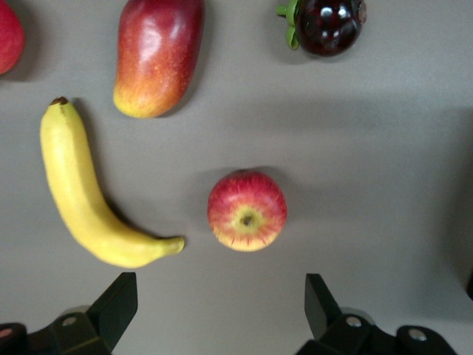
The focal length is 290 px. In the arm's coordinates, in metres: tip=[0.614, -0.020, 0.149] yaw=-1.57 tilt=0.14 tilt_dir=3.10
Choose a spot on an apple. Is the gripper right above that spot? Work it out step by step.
Apple: at (247, 211)
Where the gripper would land: (227, 227)
Offset right in the image ≈ 0.018 m
Offset up in the image ≈ 0.014 m
Image right, in the arm's axes = (cos(yaw), sin(yaw)) = (cos(-1.57), sin(-1.57)) = (0.001, -1.000)
Image up, in the arm's axes = (-sin(yaw), cos(yaw)) = (1.000, 0.001)
Move = offset right * image right + offset up * image up = 0.018 * (0.001, -1.000) + 0.014 * (1.000, 0.001) = (0.014, -0.018) m
Goal = tip + move = (0.614, -0.020) + (0.014, -0.018) = (0.628, -0.038) m
Length of the move = sqrt(0.014^2 + (-0.018)^2) = 0.023 m
Lined up (within 0.02 m)? 0.023 >= 0.02, so no
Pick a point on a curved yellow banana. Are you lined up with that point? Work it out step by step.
Curved yellow banana: at (81, 199)
Where the gripper would land: (227, 227)
Offset right in the image ≈ -0.143 m
Offset up in the image ≈ 0.020 m
Image right, in the arm's axes = (cos(yaw), sin(yaw)) = (cos(-1.57), sin(-1.57)) = (0.001, -1.000)
Image up, in the arm's axes = (-sin(yaw), cos(yaw)) = (1.000, 0.001)
Move = offset right * image right + offset up * image up = -0.143 * (0.001, -1.000) + 0.020 * (1.000, 0.001) = (0.020, 0.143) m
Goal = tip + move = (0.614, -0.020) + (0.020, 0.143) = (0.634, 0.123) m
Length of the move = sqrt(0.020^2 + 0.143^2) = 0.144 m
Lined up (within 0.02 m)? 0.144 >= 0.02, so no
